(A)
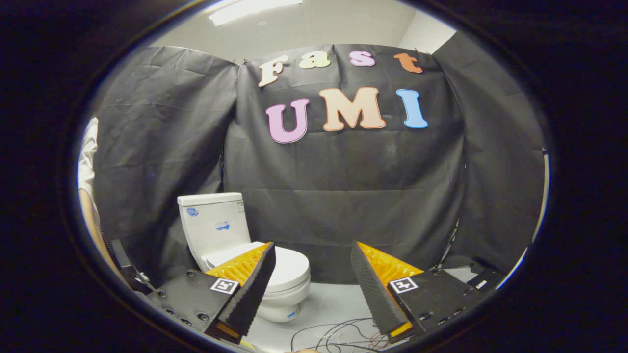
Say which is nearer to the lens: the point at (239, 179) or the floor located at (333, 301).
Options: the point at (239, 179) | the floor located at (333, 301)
the floor located at (333, 301)
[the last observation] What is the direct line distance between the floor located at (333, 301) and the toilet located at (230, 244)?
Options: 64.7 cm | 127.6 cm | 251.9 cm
64.7 cm
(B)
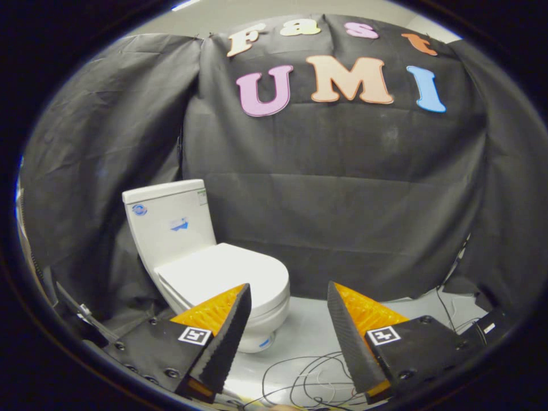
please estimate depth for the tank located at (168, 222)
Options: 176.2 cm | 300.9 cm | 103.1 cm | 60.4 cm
60.4 cm
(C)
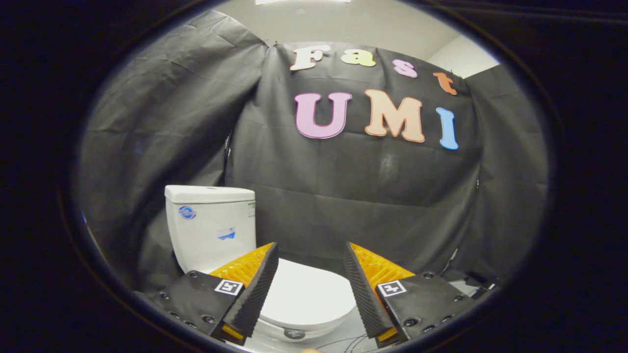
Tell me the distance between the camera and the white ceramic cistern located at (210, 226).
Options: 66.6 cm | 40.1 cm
40.1 cm
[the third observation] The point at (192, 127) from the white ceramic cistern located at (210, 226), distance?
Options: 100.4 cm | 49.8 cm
49.8 cm
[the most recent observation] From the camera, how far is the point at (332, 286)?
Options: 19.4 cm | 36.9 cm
36.9 cm
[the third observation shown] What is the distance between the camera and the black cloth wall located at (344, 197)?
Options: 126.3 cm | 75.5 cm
75.5 cm
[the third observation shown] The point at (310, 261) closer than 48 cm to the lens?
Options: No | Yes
No
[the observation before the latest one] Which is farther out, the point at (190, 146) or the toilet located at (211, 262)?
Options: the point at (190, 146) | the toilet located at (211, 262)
the point at (190, 146)
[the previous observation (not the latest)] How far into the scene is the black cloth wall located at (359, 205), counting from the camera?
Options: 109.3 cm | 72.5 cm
72.5 cm
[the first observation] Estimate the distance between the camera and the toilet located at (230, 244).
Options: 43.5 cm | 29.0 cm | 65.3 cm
65.3 cm
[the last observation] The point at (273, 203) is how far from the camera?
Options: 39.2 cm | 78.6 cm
78.6 cm
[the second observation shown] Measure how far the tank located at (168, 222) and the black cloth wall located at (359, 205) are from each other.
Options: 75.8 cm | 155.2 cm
75.8 cm
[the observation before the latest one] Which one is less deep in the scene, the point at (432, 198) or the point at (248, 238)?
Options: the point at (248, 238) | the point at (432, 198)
the point at (432, 198)
